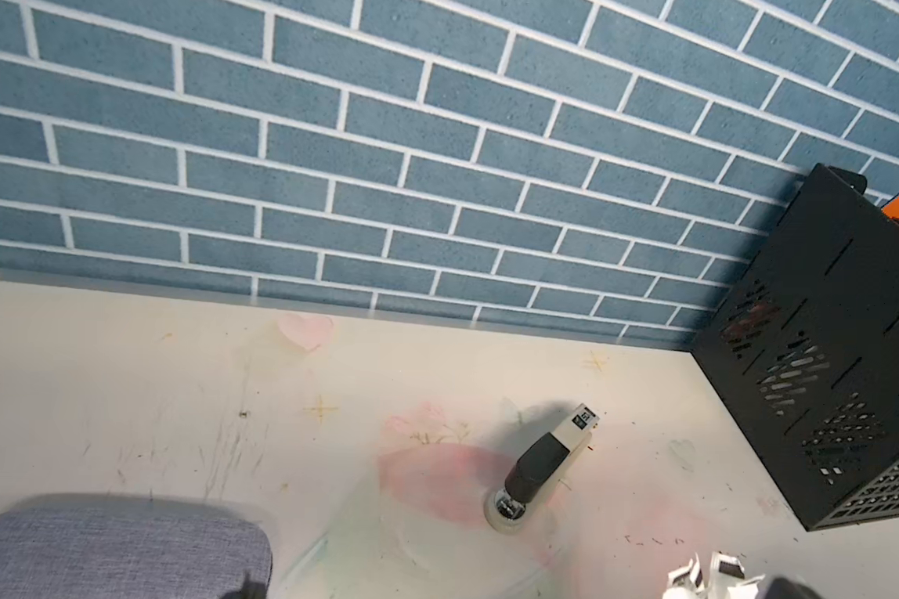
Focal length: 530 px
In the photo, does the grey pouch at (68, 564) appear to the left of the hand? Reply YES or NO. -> YES.
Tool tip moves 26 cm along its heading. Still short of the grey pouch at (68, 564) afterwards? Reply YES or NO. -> NO.
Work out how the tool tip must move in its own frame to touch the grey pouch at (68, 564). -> 25.1 cm left, then 17.2 cm down, then 13.9 cm forward.
